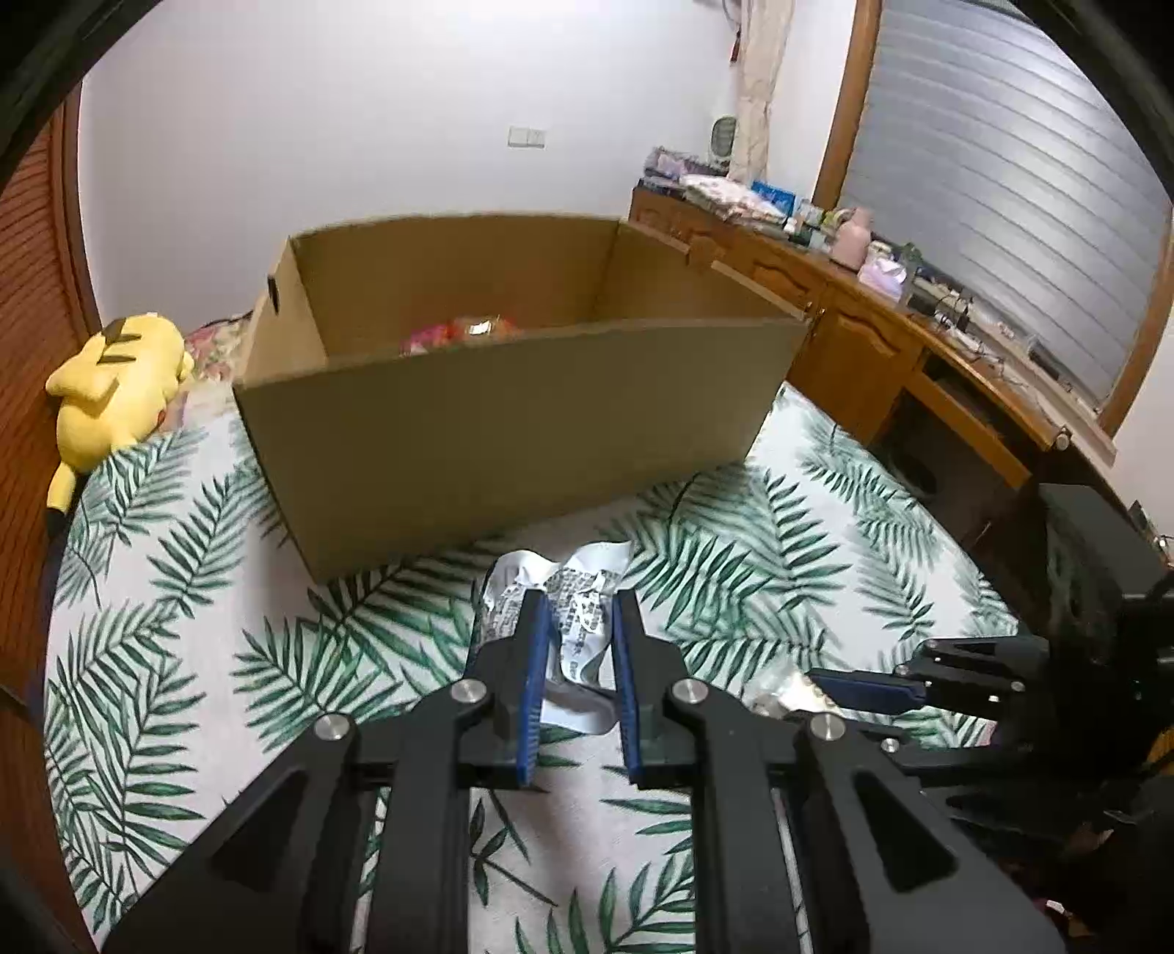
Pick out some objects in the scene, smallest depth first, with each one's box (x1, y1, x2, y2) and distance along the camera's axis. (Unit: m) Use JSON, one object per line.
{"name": "cardboard box", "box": [236, 215, 807, 581], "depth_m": 0.199}
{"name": "wooden desk", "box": [630, 187, 1060, 489], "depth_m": 1.168}
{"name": "pink thermos", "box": [830, 208, 872, 272], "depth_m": 1.224}
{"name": "blue box", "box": [751, 180, 796, 216], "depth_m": 1.499}

